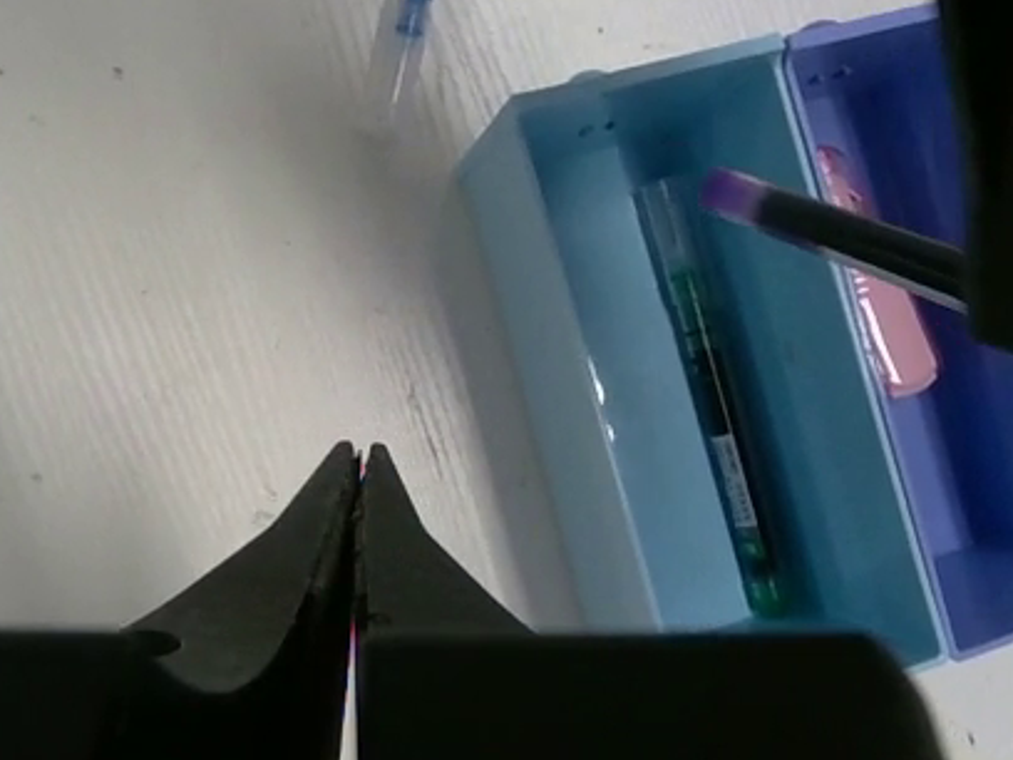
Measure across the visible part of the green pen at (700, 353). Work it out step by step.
Physical size ≈ 14.2 cm
Endpoints: (654, 183), (772, 614)
Size in pixels = √((772 − 654)² + (614 − 183)²) = 447 px
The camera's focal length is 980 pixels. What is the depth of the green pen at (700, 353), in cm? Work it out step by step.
Distance from the camera = focal length × physical size / size in pixels = 980 × 14.2 / 447 = 31.1 cm
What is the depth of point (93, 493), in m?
0.288
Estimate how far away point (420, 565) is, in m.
0.097
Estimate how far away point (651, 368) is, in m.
0.311
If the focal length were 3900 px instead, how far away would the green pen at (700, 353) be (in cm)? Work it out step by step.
Distance from the camera = focal length × physical size / size in pixels = 3900 × 14.2 / 447 = 123.9 cm
